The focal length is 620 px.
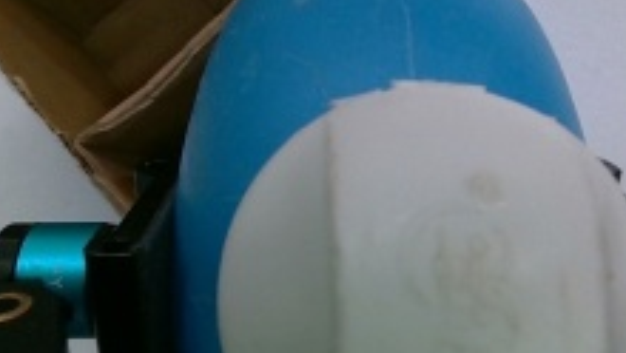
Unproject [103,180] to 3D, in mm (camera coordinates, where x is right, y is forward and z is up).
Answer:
(-62, 183, -1)

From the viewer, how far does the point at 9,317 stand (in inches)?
2.77

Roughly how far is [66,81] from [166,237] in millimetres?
175

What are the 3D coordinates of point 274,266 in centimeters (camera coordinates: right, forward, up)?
(-0.4, 6.2, -0.9)

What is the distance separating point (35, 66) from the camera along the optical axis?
0.700ft

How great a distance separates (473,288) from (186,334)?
0.049m

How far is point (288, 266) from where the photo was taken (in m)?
0.061

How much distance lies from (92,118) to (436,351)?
0.692ft

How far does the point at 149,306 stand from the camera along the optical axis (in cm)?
8.2

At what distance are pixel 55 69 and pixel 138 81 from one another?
0.351 feet

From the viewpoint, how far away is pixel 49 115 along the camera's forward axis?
0.616ft

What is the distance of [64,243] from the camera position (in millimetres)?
87

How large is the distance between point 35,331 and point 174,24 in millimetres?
299

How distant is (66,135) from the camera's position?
188 mm

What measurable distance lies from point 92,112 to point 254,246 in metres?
0.200

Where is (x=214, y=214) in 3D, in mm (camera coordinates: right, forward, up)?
(-13, 82, -5)

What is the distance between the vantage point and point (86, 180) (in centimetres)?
35.1

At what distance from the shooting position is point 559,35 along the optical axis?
1.144 feet
